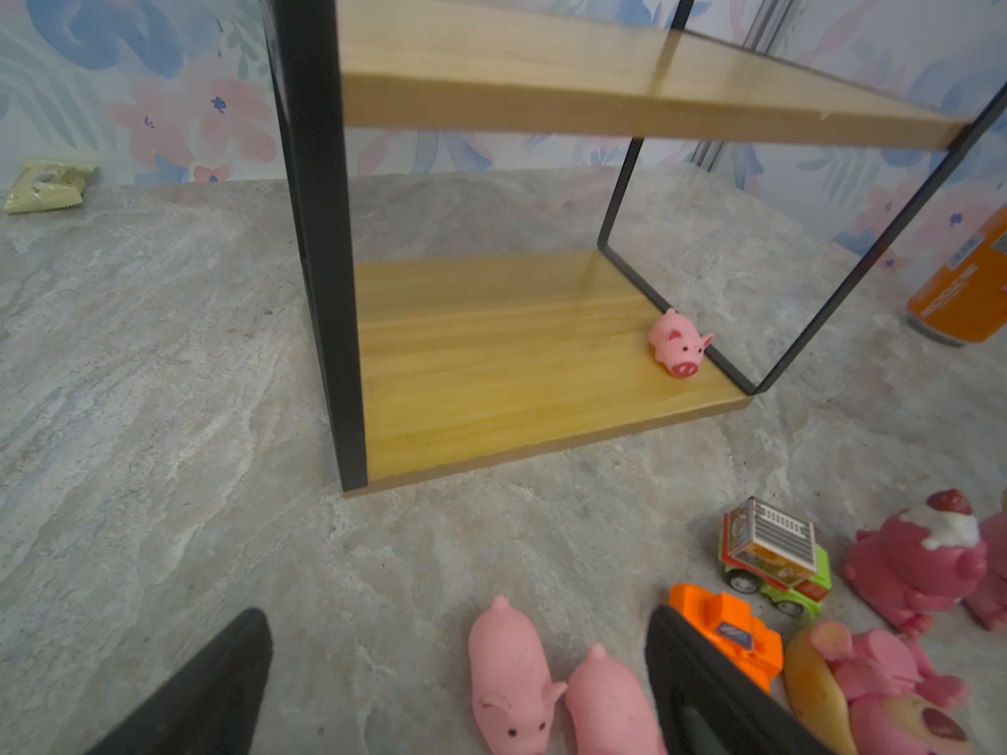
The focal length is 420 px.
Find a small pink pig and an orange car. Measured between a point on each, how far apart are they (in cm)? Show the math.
Small pink pig: at (516, 693), depth ≈ 15.6 cm
Orange car: at (717, 615), depth ≈ 17.6 cm
Difference in the image plane ≈ 8.8 cm
Depth difference = 17.6 - 15.6 = 2.0 cm
Straight-line distance = √(difference in the image plane² + depth difference²) = √(8.8² + 2.0²) = 9.0 cm
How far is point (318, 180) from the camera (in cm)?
11.0
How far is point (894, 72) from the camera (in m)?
0.533
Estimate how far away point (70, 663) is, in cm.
16.2
